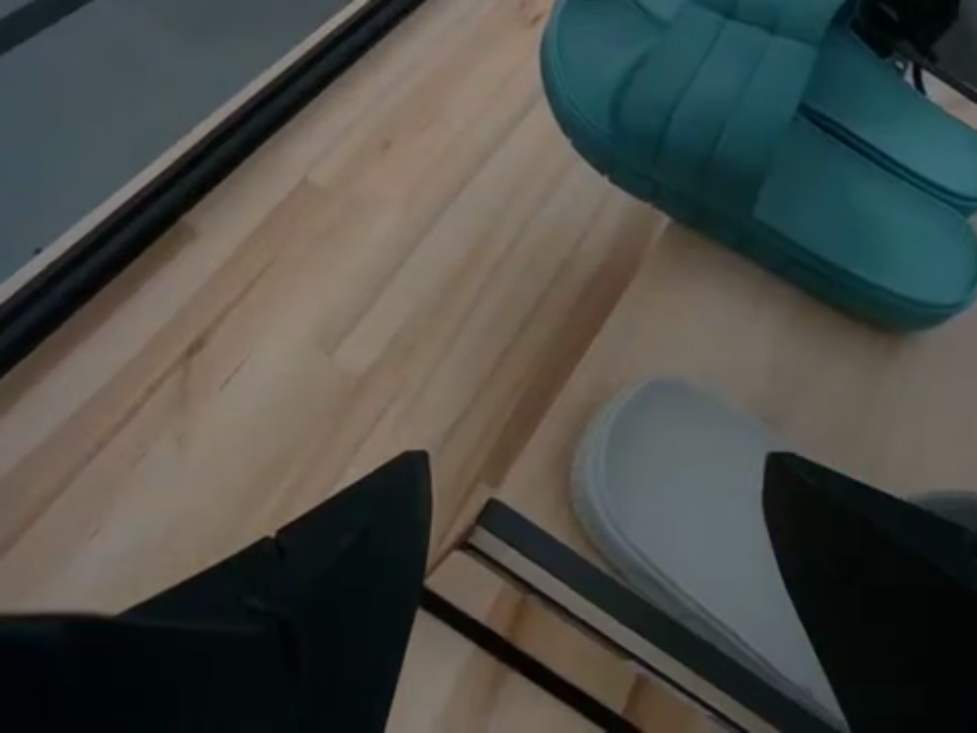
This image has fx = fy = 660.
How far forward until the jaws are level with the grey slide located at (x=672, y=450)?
It's 129 mm.

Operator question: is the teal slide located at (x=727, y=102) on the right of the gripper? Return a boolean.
True

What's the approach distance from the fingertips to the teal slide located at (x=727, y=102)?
Estimated 235 mm.

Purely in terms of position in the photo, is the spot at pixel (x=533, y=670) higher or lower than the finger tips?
In the photo, the spot at pixel (x=533, y=670) appears lower than the finger tips.

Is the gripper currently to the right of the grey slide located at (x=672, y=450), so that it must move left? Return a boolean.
False

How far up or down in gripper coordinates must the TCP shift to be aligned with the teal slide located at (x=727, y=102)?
Shift 70 mm up.

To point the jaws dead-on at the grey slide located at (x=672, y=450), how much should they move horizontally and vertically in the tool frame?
Move 40 mm right and 57 mm down.

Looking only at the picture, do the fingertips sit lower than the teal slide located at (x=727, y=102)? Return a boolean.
True.

